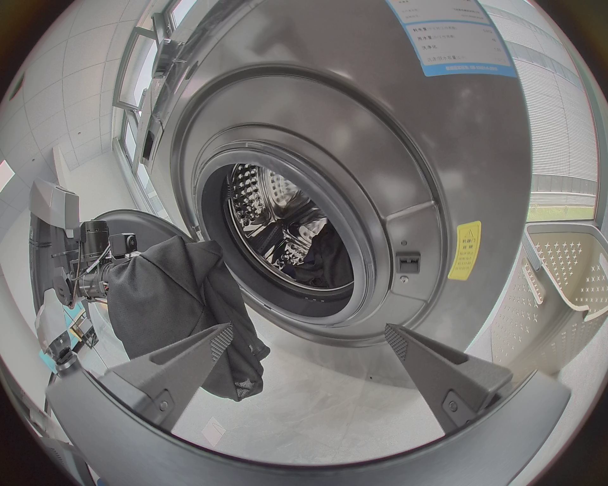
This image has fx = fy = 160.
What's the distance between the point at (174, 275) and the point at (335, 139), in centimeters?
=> 20.0 centimeters.
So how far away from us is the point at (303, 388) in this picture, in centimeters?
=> 43.1 centimeters.
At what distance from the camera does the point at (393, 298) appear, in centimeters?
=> 16.9 centimeters.
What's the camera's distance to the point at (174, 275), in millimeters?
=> 147 millimeters.
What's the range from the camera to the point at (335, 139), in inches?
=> 4.2 inches.
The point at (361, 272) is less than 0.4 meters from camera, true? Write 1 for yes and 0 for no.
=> 1
